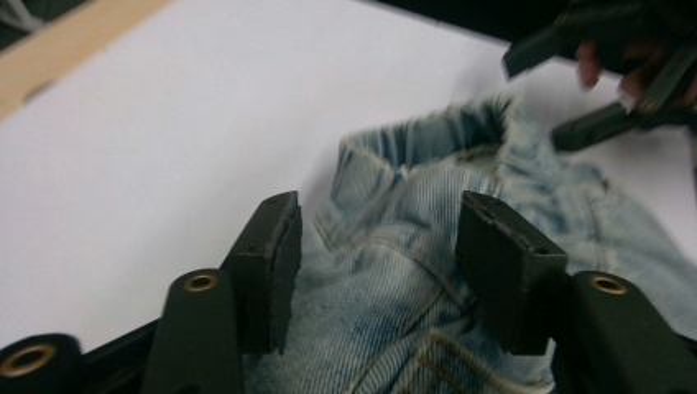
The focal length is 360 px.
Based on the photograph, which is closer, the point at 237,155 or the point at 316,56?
the point at 237,155

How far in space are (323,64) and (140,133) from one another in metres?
0.162

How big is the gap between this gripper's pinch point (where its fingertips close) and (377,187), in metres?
0.076

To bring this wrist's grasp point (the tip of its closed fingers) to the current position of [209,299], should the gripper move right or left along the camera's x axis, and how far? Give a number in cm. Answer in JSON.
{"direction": "left", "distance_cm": 3.3}

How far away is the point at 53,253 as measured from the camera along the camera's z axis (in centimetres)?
20.9

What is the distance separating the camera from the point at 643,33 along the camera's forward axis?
229mm

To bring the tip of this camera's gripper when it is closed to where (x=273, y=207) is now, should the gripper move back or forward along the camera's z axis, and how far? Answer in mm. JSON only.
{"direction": "back", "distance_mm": 21}

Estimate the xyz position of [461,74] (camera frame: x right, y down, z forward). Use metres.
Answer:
(0.106, -0.115, 0.334)

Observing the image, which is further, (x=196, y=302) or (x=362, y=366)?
(x=362, y=366)

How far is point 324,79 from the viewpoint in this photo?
0.314m

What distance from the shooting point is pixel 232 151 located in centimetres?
26.2

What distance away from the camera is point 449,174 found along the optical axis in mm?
160

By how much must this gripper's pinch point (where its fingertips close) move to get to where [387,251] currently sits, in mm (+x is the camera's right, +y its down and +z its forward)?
(5, 13, 19)

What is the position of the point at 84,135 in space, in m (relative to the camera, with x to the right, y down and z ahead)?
(-0.193, -0.045, 0.258)

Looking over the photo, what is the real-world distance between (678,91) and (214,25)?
36.0 cm

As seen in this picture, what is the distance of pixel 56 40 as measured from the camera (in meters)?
0.341

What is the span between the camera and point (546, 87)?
335 millimetres

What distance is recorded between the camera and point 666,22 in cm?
21.3

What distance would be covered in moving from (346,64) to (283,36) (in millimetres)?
70

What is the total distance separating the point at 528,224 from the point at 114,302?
213 millimetres

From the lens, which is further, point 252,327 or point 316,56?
point 316,56

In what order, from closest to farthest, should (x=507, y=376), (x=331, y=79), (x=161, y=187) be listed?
(x=507, y=376), (x=161, y=187), (x=331, y=79)

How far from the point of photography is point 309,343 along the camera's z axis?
0.105m

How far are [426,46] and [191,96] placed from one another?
225mm

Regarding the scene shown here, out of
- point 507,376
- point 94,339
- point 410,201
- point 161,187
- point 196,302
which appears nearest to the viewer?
point 196,302

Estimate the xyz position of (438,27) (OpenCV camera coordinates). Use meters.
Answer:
(0.094, -0.179, 0.372)

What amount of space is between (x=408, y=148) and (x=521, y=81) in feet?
0.623
